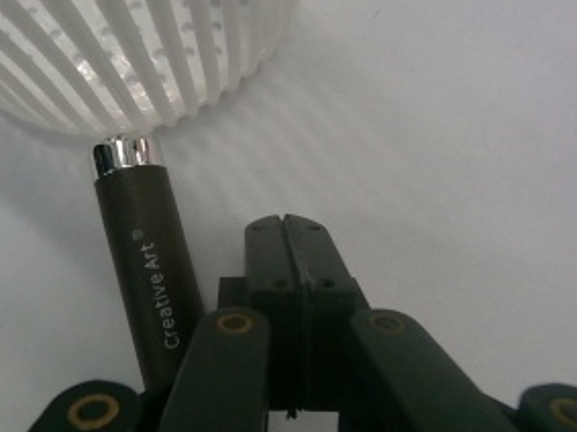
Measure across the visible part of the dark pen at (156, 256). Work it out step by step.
Actual size ≈ 1.7 cm
Endpoints: (116, 266), (186, 249)
Size in pixels = √((186 - 116)² + (266 - 249)²) = 72 px
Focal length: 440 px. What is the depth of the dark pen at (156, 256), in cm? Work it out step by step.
Depth = focal length · actual size / size in pixels = 440 · 1.7 / 72 = 10.4 cm
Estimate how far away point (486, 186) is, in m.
0.12
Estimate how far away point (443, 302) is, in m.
0.12
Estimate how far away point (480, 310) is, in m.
0.12
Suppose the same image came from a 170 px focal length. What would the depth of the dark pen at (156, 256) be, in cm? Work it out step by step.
Depth = focal length · actual size / size in pixels = 170 · 1.7 / 72 = 4.0 cm
